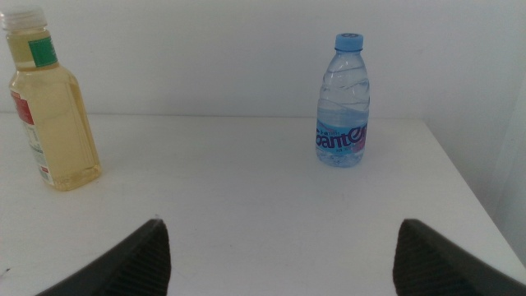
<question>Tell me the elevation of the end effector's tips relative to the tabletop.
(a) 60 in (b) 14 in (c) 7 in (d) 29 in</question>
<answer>c</answer>
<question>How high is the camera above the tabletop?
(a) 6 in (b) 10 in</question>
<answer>b</answer>
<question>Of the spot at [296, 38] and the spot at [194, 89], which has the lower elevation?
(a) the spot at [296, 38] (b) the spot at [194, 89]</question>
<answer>b</answer>
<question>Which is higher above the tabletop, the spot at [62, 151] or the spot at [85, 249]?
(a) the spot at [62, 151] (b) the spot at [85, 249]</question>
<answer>a</answer>
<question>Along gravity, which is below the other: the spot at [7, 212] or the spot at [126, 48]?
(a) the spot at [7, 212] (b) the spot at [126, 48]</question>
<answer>a</answer>
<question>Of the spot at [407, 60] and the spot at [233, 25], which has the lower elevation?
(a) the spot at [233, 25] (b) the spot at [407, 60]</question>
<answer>b</answer>
